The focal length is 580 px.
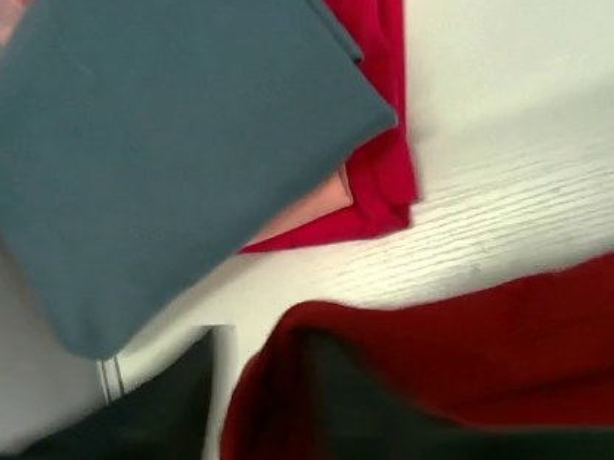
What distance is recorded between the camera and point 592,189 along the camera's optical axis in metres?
0.315

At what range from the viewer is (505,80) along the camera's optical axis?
0.333 m

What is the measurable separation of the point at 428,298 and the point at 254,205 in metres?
0.117

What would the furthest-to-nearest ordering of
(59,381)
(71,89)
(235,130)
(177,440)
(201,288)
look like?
(59,381)
(201,288)
(71,89)
(235,130)
(177,440)

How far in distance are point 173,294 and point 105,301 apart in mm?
44

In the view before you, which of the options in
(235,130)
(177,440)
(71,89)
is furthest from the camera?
(71,89)

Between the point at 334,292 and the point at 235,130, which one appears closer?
the point at 235,130

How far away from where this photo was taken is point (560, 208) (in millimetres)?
319

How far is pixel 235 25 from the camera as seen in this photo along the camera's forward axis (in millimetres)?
306

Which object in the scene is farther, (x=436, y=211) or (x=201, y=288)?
(x=201, y=288)

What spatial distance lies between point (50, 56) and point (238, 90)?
0.409ft

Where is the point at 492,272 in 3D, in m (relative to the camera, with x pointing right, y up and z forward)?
(0.105, -0.024, 0.330)

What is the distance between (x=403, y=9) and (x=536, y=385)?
0.226 metres

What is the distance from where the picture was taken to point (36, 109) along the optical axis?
1.152 feet

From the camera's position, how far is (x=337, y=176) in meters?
0.317

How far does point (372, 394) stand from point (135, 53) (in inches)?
11.13

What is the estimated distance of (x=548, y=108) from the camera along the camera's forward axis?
1.064 feet

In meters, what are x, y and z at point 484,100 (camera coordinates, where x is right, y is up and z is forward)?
(0.101, 0.073, 0.336)

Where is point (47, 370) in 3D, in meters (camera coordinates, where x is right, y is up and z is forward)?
(-0.199, -0.108, 0.429)

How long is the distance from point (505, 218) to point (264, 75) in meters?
0.154

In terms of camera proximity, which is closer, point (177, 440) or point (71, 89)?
point (177, 440)

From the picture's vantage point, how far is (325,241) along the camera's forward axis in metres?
0.351

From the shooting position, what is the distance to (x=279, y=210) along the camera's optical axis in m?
0.318
